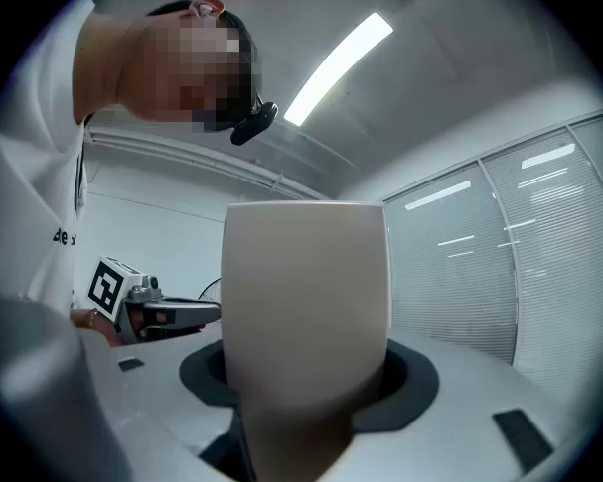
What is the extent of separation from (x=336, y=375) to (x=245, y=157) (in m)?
2.775

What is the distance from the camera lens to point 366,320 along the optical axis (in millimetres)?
63

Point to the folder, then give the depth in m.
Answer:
(306, 290), 0.064 m

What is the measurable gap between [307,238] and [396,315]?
165.1cm

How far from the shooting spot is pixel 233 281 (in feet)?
0.211

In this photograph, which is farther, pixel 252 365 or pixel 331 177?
pixel 331 177

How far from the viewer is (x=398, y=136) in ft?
5.107

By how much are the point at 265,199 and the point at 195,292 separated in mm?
1759

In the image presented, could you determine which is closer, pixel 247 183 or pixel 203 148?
pixel 203 148

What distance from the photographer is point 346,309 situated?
6.3 centimetres

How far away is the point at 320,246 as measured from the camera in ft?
0.218

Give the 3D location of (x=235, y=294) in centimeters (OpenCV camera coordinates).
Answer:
(-3.0, 2.4, 6.3)

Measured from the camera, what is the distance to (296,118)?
128.2 centimetres

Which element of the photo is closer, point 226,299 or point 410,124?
point 226,299

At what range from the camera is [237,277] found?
6.5cm

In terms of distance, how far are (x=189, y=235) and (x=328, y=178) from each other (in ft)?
8.264

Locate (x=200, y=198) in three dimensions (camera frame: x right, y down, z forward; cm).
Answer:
(-147.9, -62.8, 193.6)

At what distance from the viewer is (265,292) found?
6.4cm
